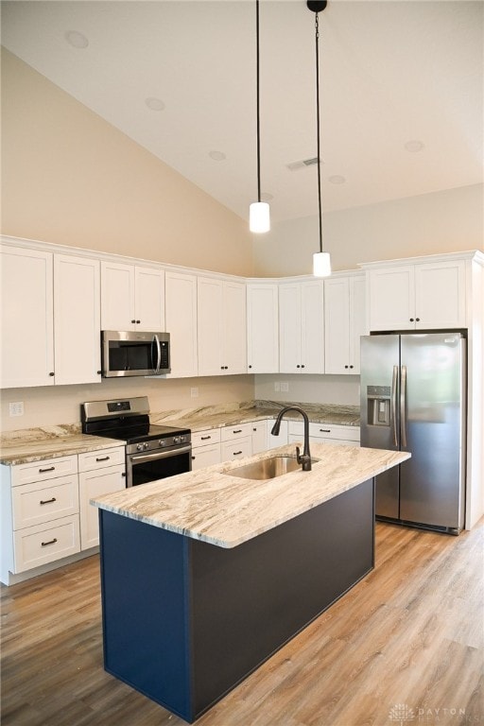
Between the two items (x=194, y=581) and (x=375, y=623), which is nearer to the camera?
(x=194, y=581)

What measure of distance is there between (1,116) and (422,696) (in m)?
4.61

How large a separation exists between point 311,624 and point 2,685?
64.1 inches

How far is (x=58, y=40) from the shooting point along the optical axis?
3684 millimetres

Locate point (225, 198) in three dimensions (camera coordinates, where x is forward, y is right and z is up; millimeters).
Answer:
(5738, -191, 1896)

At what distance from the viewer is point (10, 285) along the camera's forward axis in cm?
357

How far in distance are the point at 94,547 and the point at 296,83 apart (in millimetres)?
3909

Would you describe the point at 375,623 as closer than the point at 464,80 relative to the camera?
Yes

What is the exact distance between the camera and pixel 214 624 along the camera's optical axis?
2.22 m

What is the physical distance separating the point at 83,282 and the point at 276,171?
229cm

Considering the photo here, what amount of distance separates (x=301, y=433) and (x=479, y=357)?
6.29 feet

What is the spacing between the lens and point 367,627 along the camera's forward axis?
2.86 m

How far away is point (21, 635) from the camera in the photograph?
279 cm

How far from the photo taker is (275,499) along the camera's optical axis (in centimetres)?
238

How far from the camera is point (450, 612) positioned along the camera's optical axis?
3.02m

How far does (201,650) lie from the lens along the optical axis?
2.15m

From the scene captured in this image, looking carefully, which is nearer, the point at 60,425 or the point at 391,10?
the point at 391,10

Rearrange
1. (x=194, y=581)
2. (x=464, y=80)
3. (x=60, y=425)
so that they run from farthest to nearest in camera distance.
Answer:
(x=60, y=425), (x=464, y=80), (x=194, y=581)

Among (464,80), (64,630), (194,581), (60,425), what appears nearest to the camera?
(194,581)

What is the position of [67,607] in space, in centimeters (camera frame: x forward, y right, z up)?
(310, -109, -153)

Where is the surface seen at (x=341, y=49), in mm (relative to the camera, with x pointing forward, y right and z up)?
(3352, 673, 2115)

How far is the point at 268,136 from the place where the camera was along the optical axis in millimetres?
4453

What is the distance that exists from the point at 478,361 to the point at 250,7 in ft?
10.9
